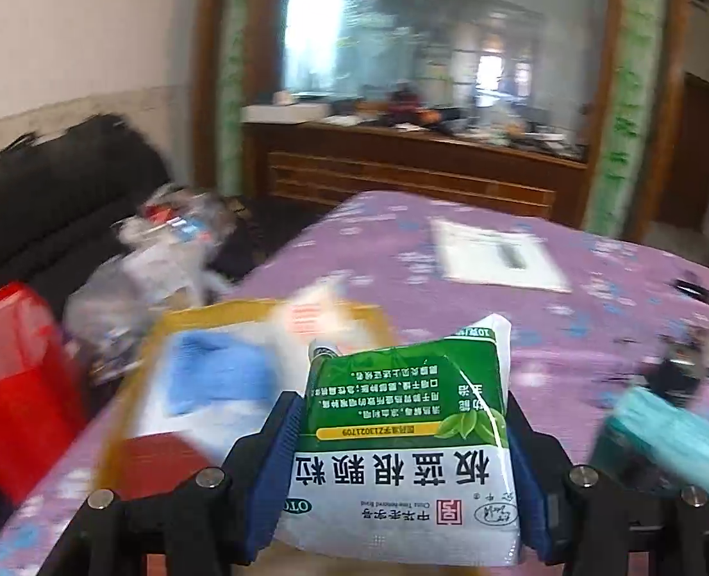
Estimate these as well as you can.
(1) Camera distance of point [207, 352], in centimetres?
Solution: Around 26.5 cm.
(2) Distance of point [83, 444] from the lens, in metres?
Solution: Depth: 0.223 m.
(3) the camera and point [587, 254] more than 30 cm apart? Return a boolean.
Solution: true
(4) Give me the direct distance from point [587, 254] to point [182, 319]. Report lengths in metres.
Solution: Just about 0.622 m.
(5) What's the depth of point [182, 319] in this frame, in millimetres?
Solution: It's roughly 306 mm from the lens.
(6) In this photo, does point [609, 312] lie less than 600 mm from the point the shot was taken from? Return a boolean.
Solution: true
